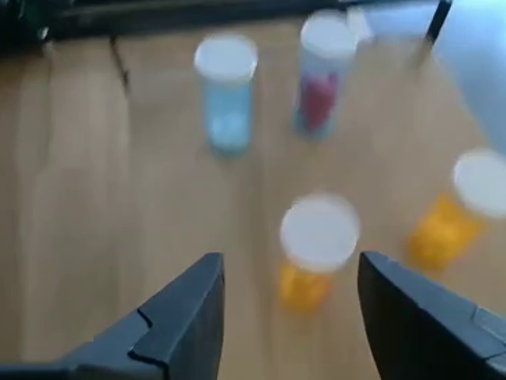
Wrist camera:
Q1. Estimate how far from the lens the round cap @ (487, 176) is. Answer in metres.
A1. I'd say 0.163 m.

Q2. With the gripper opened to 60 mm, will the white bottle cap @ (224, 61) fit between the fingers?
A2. yes

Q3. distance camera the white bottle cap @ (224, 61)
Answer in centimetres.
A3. Depth: 19.2 cm.

